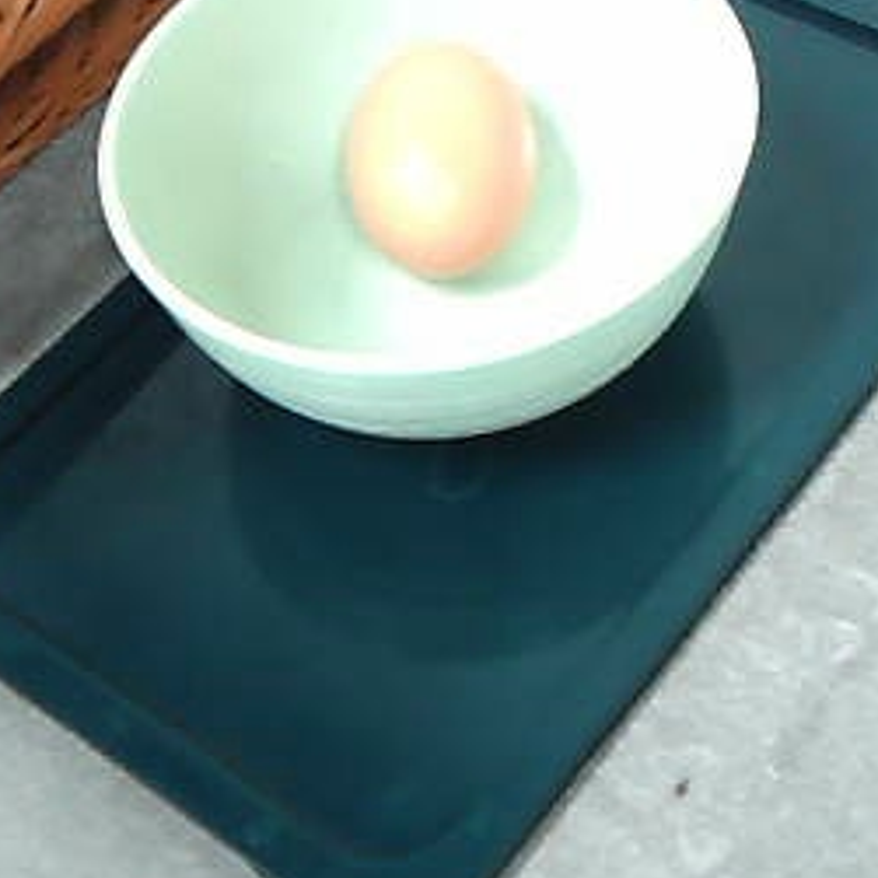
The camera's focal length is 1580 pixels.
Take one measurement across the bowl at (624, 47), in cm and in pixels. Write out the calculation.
Actual size ≈ 12.9 cm
Edge pixels: (99, 166), (743, 166)
Size in the image = 743 - 99 = 644 px
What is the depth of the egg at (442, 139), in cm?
36.3
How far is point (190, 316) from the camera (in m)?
0.30
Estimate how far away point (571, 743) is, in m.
0.31
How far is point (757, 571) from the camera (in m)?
0.33
